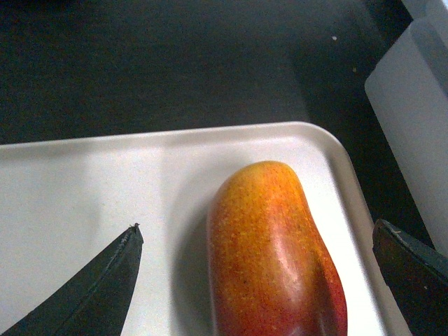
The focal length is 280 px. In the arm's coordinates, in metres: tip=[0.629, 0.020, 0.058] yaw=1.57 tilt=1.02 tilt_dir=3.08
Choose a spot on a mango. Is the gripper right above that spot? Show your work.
Mango: pixel (273, 253)
Where the gripper would land: (249, 248)
Offset right in the picture ≈ 0.010 m
Offset up in the picture ≈ -0.002 m
Picture right, in the arm's axes = (cos(yaw), sin(yaw)) = (cos(1.57), sin(1.57)) = (0.001, 1.000)
Picture up, in the arm's axes = (-sin(yaw), cos(yaw)) = (-1.000, 0.001)
Move = offset right * picture right + offset up * picture up = 0.010 * (0.001, 1.000) + (-0.002) * (-1.000, 0.001) = (0.002, 0.010) m
Goal = tip + move = (0.629, 0.020) + (0.002, 0.010) = (0.631, 0.030) m
Length of the move = sqrt(0.002^2 + 0.010^2) = 0.010 m
Lined up (within 0.02 m)? 0.010 < 0.02, so yes
